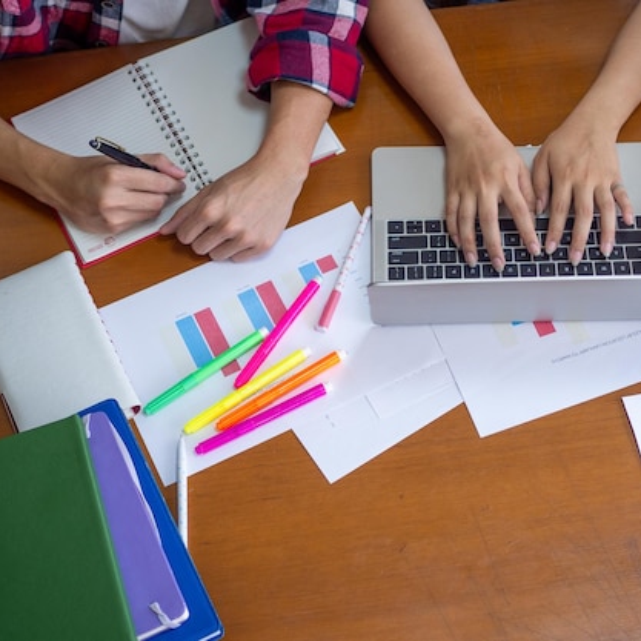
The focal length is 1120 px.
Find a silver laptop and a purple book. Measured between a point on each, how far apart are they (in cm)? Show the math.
Silver laptop: at (524, 278), depth: about 101.7 cm
Purple book: at (134, 534), depth: about 92.7 cm
Difference in the image plane: about 39.3 cm
Depth difference = 101.7 - 92.7 = 9.0 cm
Distance = sqrt(difference in the image plane^2 + depth difference^2) = sqrt(39.3^2 + 9.0^2) = 40.3 cm
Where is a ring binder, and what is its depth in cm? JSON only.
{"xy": [166, 120], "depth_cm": 117.5}
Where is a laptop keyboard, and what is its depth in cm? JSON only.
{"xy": [449, 262], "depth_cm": 108.2}
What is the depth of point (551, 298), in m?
1.05
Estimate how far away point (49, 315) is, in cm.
106.4
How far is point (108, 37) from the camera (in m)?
1.25
